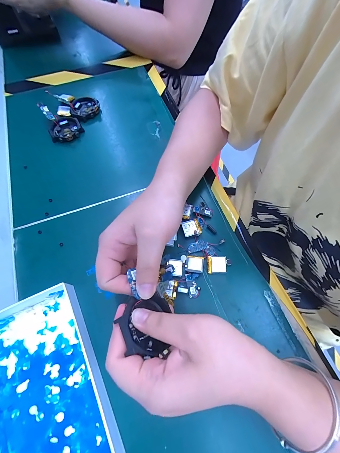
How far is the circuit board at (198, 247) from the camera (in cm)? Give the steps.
Edge pixels: (187, 249), (209, 245)
Physical size ~ 3.0 cm
Size in pixels = sqrt((209 - 187)**2 + (249 - 245)**2) = 22 px
Focal length ~ 200 px
Depth = focal length * physical size / size in pixels = 200 * 3.0 / 22 = 27.3 cm
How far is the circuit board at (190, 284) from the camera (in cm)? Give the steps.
Edge pixels: (191, 272), (191, 297)
Physical size ~ 3.1 cm
Size in pixels = 297 - 272 = 25 px
Depth = focal length * physical size / size in pixels = 200 * 3.1 / 25 = 24.8 cm
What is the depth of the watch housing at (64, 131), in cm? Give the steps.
Edge pixels: (49, 130), (84, 130)
Physical size ~ 6.2 cm
Size in pixels = 84 - 49 = 35 px
Depth = focal length * physical size / size in pixels = 200 * 6.2 / 35 = 35.4 cm
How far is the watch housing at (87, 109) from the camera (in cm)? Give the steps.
Edge pixels: (70, 107), (100, 107)
Physical size ~ 5.6 cm
Size in pixels = 100 - 70 = 30 px
Depth = focal length * physical size / size in pixels = 200 * 5.6 / 30 = 37.3 cm
